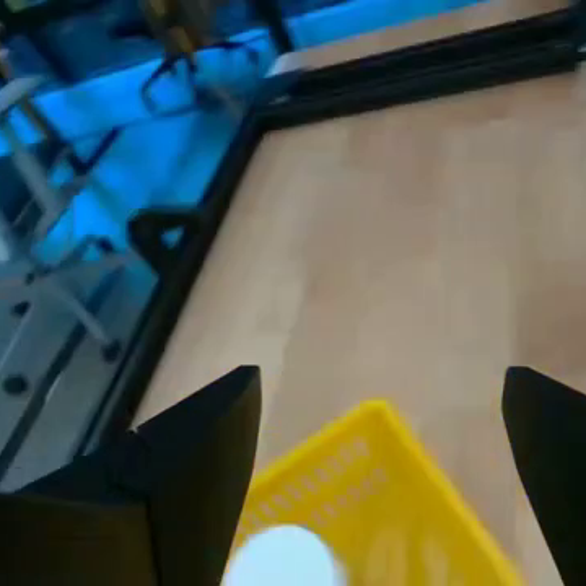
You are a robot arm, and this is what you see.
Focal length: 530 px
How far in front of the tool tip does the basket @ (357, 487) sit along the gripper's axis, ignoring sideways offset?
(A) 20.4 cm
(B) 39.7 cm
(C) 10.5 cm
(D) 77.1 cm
(C)
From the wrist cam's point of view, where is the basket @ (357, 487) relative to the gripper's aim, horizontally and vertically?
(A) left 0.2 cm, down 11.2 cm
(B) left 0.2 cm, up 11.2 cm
(A)
